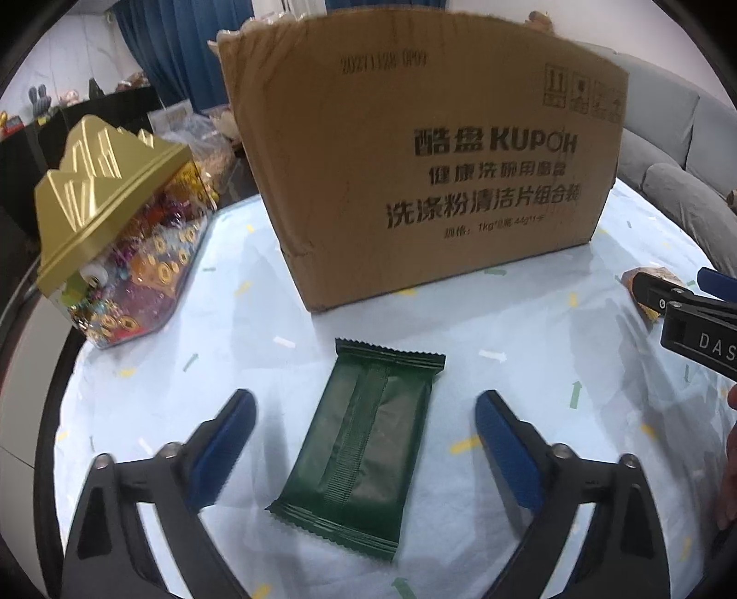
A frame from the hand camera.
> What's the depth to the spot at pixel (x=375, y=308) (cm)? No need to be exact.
16 centimeters
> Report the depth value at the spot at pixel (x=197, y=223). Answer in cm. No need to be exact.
25 centimeters
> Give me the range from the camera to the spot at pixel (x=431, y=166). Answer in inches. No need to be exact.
4 inches
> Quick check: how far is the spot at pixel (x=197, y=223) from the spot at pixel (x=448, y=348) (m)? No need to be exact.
0.27 meters
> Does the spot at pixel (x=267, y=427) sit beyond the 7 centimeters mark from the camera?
yes
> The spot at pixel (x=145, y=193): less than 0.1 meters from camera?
no
